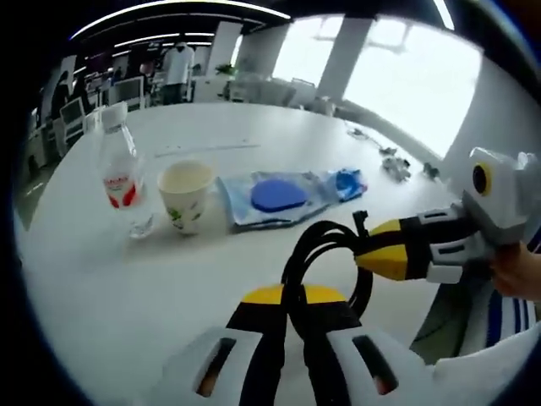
In camera coordinates, the surface at (391,137) has a depth of 187.3 cm.
The surface at (210,177) and the surface at (240,63) sit about 586.7 cm from each other.
The surface at (240,63) appears at a camera distance of 391.7 cm.
Relative to the camera, the surface at (172,146) sits at a depth of 37.8 cm.
The camera sees the surface at (433,130) at a depth of 144.3 cm.
From the viewpoint of this photo, the surface at (286,243) is 26.5 cm away.
